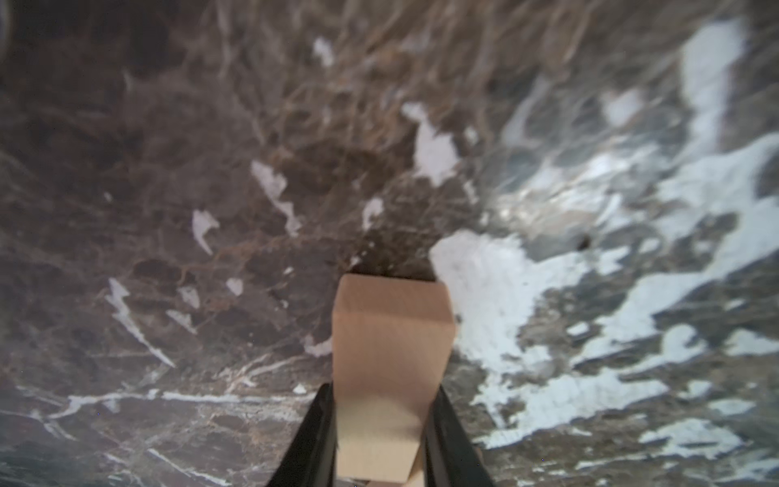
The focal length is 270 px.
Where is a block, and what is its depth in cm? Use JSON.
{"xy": [393, 318], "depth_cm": 6.6}
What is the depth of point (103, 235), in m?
0.075
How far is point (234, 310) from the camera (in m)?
0.086
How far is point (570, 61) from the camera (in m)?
0.046
